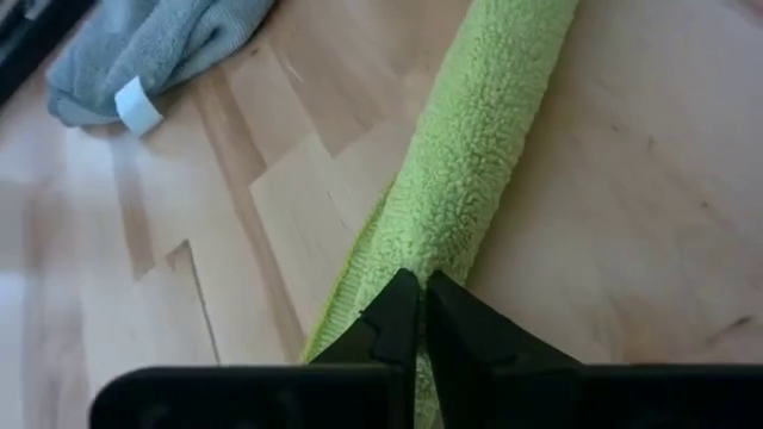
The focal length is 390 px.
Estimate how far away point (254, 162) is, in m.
0.189
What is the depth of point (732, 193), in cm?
10.4
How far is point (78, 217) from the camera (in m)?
0.248
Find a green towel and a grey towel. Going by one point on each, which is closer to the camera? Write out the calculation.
Green towel: pixel (427, 224), depth ~ 11.5 cm
Grey towel: pixel (157, 41), depth ~ 21.1 cm
Depths: 11.5 < 21.1
Closer: green towel
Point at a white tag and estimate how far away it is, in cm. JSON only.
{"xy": [138, 114], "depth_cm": 22.0}
